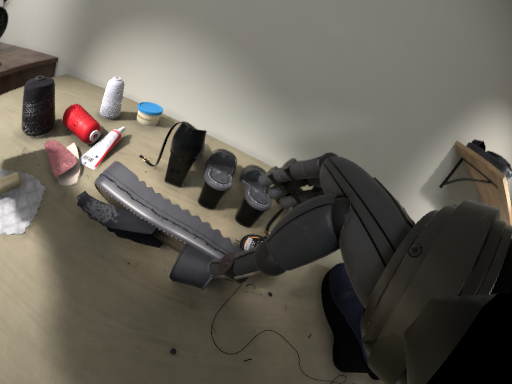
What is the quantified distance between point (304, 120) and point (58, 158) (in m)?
0.652

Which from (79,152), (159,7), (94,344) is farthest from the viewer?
(159,7)

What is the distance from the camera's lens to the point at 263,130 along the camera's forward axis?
64.8 centimetres

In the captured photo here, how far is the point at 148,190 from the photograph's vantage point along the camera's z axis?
244 mm

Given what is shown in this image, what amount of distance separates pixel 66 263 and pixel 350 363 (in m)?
0.425

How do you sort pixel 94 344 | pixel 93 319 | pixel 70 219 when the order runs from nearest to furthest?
pixel 94 344, pixel 93 319, pixel 70 219

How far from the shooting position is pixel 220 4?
0.424 meters

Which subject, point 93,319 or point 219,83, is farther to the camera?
point 219,83

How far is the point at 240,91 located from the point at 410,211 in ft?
2.956

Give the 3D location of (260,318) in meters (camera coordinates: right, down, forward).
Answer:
(0.007, 0.188, 0.269)

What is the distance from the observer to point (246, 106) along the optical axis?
60.6 centimetres

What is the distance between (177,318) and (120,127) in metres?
0.464

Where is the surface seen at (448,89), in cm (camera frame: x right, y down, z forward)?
(72.6, -38.7, 47.3)

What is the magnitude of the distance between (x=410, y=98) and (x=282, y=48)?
468mm

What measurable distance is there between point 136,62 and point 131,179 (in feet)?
1.807

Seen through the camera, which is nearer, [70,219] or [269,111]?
[70,219]

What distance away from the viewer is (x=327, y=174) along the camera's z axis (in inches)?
3.86

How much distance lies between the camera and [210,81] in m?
0.564

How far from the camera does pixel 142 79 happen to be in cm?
55.5

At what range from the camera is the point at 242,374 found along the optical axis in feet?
0.622

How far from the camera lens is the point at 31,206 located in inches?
7.06

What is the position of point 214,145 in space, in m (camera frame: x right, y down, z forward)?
(-0.125, -0.140, 0.605)
